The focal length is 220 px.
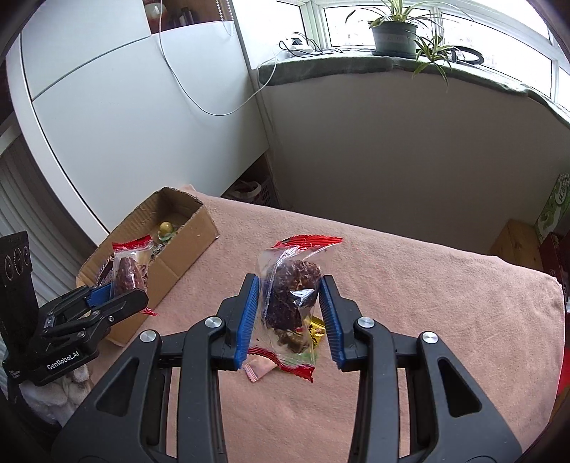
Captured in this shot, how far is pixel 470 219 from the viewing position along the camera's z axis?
1.876 ft

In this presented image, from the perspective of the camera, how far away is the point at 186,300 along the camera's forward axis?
265 millimetres

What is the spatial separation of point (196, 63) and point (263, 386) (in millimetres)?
677

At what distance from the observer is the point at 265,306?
10.7 cm

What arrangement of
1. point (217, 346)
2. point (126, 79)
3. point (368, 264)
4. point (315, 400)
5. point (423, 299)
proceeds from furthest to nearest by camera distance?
point (126, 79) → point (368, 264) → point (423, 299) → point (315, 400) → point (217, 346)

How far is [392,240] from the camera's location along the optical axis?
0.27m

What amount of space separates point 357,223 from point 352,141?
0.36 meters

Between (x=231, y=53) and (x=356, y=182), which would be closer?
(x=231, y=53)

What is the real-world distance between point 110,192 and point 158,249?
7.45 inches

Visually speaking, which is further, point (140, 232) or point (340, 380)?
point (140, 232)

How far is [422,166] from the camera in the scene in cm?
55.9

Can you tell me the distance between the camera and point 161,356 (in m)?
0.06

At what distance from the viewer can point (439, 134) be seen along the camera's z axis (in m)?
0.46

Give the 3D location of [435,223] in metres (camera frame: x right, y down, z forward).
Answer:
(0.540, -0.006, 0.665)

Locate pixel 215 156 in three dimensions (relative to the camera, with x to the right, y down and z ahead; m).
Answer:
(-0.206, -0.202, 0.598)

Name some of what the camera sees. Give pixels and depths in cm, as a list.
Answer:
- pink blanket (427, 285): 21.2 cm
- small pink wrapper (258, 370): 18.8 cm
- similar crumbly brown snack packet (292, 299): 10.4 cm

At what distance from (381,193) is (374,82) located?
0.38 meters

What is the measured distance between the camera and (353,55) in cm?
46.7
